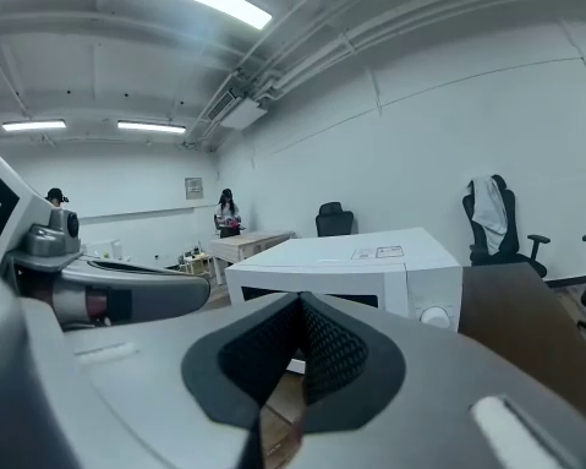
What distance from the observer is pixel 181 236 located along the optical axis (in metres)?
4.24

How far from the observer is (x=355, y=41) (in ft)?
4.00

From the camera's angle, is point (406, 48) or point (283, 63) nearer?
point (406, 48)

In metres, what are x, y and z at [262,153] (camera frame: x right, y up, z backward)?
(-0.597, 1.518, -3.274)

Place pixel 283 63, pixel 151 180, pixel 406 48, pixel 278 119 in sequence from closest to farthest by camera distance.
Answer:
1. pixel 406 48
2. pixel 283 63
3. pixel 278 119
4. pixel 151 180

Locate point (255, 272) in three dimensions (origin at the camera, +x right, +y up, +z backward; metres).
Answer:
(-0.076, -0.077, -0.374)

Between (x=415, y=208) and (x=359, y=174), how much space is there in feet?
2.52

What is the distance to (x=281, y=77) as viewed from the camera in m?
1.87

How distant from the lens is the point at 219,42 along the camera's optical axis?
4.958 ft

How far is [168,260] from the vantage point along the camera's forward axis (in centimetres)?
404.6

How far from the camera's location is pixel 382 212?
1971 mm

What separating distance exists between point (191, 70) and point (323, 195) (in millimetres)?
2816

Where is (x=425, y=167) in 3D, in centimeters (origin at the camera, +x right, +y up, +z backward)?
(133.9, 64.3, -152.9)

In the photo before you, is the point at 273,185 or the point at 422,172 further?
the point at 273,185

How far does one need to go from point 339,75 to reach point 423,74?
3.665ft

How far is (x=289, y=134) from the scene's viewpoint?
271.7cm

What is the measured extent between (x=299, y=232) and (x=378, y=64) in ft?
8.56

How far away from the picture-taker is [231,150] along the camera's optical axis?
4.04 m

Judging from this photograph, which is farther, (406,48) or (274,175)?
(274,175)

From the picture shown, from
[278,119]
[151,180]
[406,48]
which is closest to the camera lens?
[406,48]

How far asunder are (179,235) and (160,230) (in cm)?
45.4

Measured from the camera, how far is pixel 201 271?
3.62 metres

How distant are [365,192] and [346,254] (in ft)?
6.32
